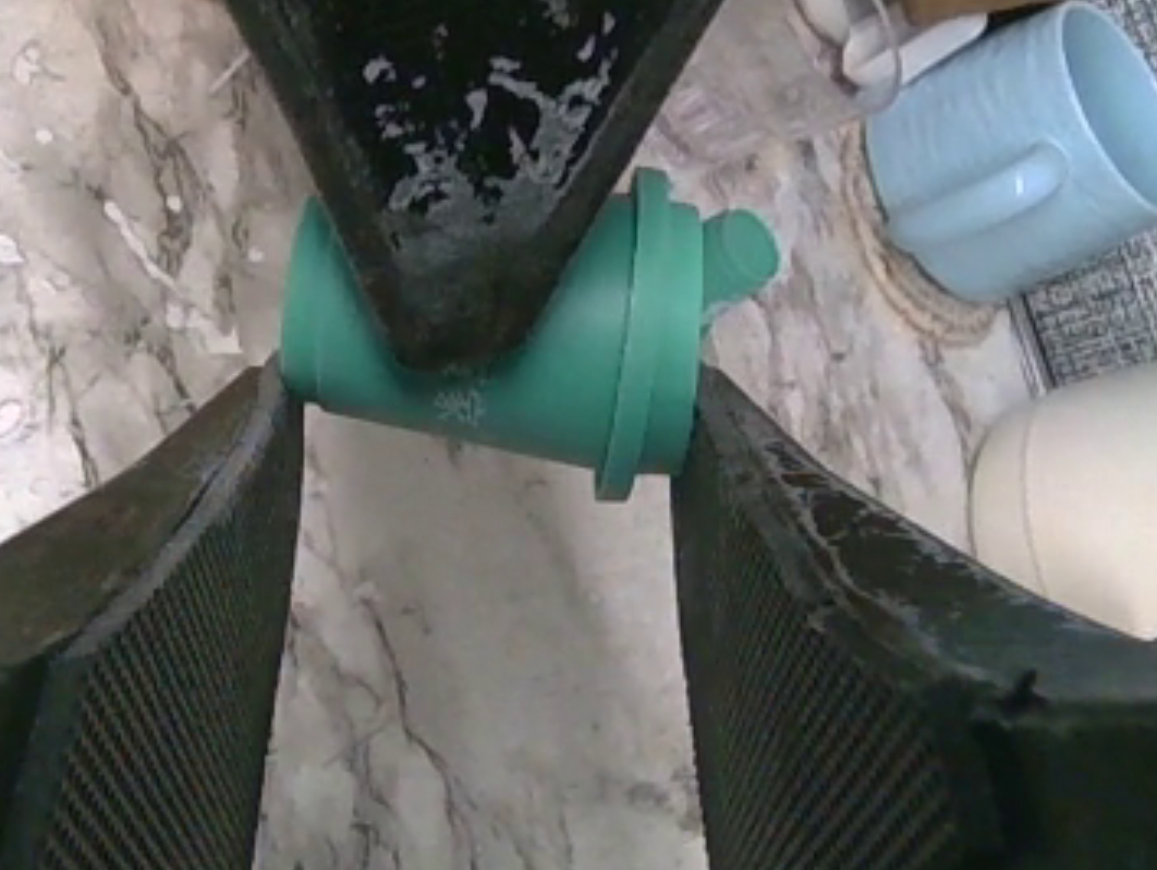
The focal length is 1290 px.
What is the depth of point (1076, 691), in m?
0.061
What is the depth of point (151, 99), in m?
0.318
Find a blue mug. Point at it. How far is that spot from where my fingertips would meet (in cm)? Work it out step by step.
Where the fingertips would meet: pixel (458, 412), depth: about 14.9 cm
Blue mug: pixel (1027, 152), depth: about 44.9 cm
Ahead = object depth - fingertip depth = 44.9 - 14.9 = 30.0 cm
Right of the fingertips: about 18.8 cm
Down from the fingertips: about -5.4 cm
Total distance = sqrt(ahead^2 + right^2 + down^2) = sqrt(30.0^2 + 18.8^2 + (-5.4)^2) = 35.8 cm
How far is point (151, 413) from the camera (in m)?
0.289
